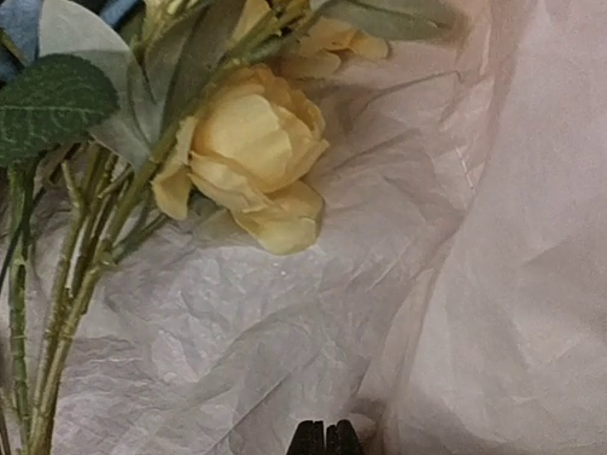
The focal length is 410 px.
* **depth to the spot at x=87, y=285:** 3.8 inches
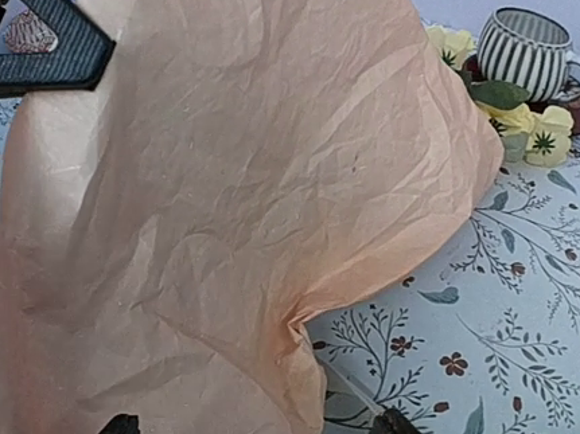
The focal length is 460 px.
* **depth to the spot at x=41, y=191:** 4.6 inches
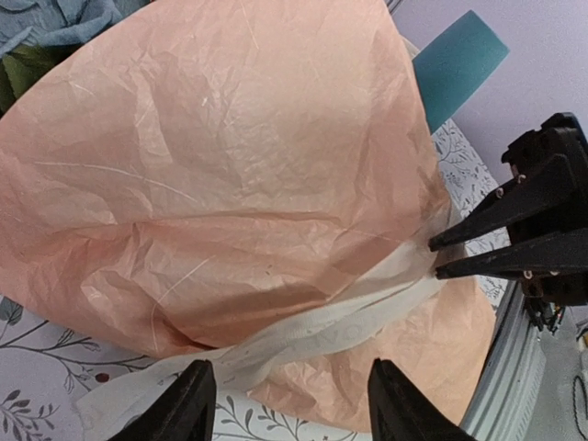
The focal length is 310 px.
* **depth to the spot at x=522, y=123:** 22.8 inches
